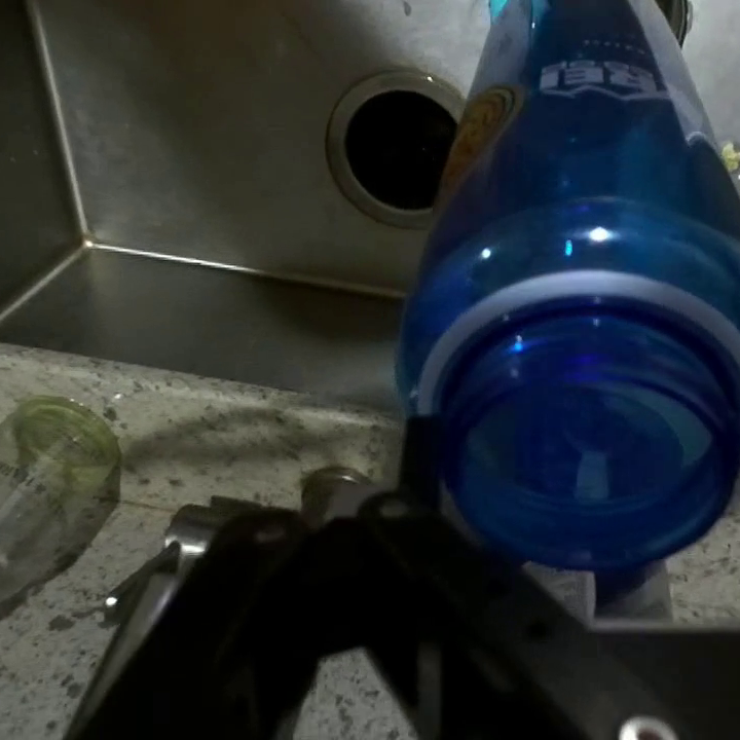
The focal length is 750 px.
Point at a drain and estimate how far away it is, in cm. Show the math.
Pixel: (396, 114)
Edge pixels: (367, 214), (408, 71)
Size in pixels = sqrt((408 - 367)**2 + (214 - 71)**2) = 149 px
Actual size ~ 10.8 cm
Depth = focal length * actual size / size in pixels = 750 * 10.8 / 149 = 54.4 cm
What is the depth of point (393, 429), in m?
0.483
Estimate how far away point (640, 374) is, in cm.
14.4
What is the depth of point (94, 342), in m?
0.521
